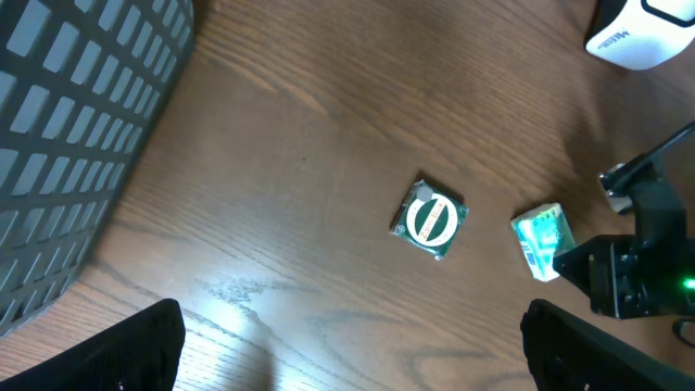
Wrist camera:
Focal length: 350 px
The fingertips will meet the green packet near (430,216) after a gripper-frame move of 8.5 cm to the right, 11.3 cm down and 25.9 cm forward.
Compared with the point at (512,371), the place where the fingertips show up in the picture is higher.
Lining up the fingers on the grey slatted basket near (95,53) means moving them 15.4 cm to the left and 5.7 cm up.
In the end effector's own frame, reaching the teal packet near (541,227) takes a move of 21.0 cm to the right, 12.9 cm down and 26.2 cm forward.
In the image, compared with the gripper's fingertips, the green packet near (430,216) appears higher.
